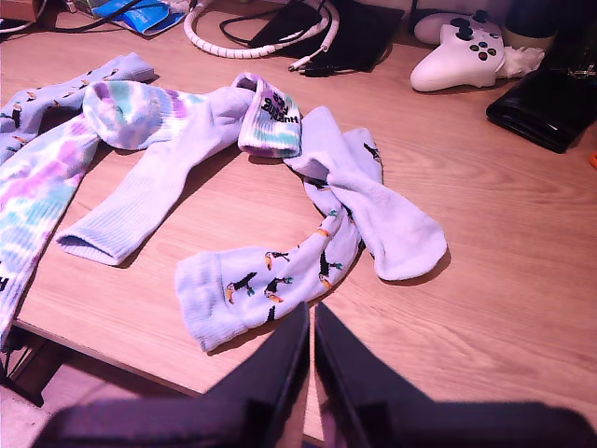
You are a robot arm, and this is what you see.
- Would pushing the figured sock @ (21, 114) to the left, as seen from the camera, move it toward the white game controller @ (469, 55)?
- no
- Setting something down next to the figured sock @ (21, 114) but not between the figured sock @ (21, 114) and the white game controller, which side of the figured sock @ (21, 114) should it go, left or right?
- left
